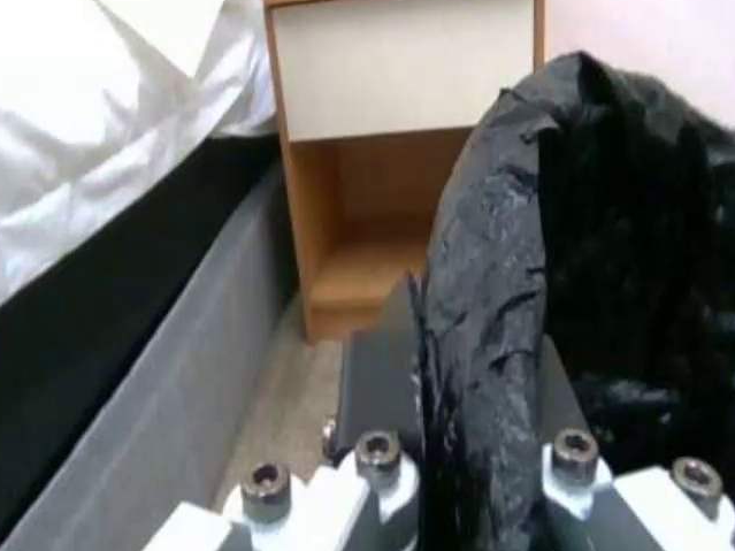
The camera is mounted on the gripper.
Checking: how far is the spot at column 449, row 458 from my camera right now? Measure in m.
0.102 m

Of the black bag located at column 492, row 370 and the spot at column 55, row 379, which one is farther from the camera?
The spot at column 55, row 379

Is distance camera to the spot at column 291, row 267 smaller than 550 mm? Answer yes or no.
No

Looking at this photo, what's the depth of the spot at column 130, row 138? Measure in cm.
54.6 cm

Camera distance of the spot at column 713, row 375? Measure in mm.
208 mm

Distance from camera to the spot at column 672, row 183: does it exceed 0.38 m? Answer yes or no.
No

